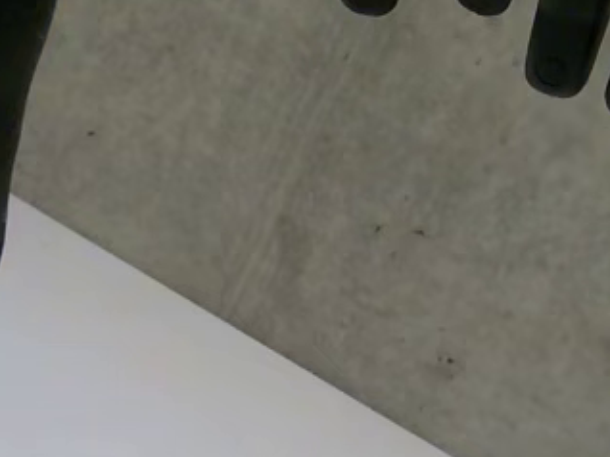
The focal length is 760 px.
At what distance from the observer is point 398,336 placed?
0.687 meters

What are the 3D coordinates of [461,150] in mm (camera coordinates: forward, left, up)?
(654, -136, 66)

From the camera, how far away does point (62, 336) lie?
1.971 feet

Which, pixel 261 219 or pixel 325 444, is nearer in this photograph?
pixel 325 444

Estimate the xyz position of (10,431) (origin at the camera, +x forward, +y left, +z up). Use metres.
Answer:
(0.460, 0.179, -0.124)

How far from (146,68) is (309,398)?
356 millimetres

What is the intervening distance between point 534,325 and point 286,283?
231 mm

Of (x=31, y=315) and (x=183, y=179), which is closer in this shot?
(x=31, y=315)

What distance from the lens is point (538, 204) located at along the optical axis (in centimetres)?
63.5

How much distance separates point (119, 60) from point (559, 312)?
18.93 inches

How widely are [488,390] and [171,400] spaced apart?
0.281 meters

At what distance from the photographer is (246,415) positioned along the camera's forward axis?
588 millimetres

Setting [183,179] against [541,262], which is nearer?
[541,262]

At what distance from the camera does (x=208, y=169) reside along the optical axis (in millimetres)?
740

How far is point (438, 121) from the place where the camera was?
65.9cm

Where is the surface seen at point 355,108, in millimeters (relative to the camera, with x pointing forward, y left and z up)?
(684, -46, 106)

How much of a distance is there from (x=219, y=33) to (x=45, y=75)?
20.2cm

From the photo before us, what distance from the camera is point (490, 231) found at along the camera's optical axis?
2.134ft

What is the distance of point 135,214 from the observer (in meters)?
0.772

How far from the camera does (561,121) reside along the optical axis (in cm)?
62.3

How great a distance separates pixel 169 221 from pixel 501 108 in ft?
1.103
